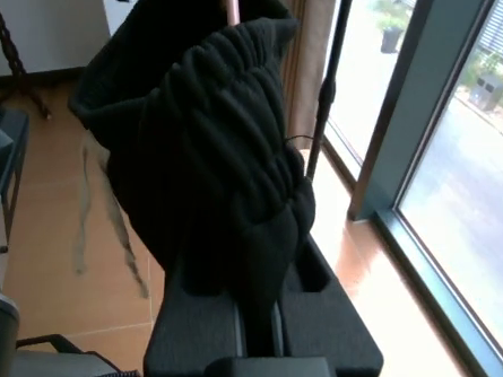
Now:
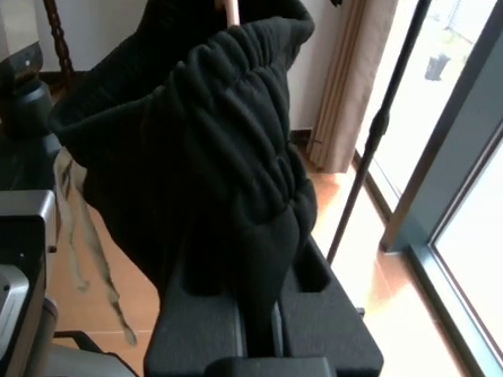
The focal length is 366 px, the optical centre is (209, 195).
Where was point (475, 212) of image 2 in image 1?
[431, 173]
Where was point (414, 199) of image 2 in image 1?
[374, 166]
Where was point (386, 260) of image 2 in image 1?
[354, 228]
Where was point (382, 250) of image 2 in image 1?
[350, 218]
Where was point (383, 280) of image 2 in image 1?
[355, 250]
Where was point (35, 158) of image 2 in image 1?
out of view
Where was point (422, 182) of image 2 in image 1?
[379, 149]
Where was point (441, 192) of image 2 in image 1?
[398, 157]
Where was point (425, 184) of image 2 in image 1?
[383, 151]
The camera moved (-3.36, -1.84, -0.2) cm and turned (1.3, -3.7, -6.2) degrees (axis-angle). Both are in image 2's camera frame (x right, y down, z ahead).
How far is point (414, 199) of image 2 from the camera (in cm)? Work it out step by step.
Same point in image 1: (374, 166)
Lens distortion: small
Corrected for the turn = (374, 166) rotated by (-1.3, 3.7, 6.2) degrees = (405, 193)
Parallax in x = 405 - 414 = -9 px, too small to triangulate
Depth by eye ≈ 125.2 cm
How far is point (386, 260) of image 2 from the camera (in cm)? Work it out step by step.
Same point in image 1: (354, 228)
Lens distortion: small
Corrected for the turn = (354, 228) rotated by (-1.3, 3.7, 6.2) degrees = (377, 255)
Parallax in x = 377 - 386 = -9 px, too small to triangulate
Depth by eye ≈ 142.6 cm
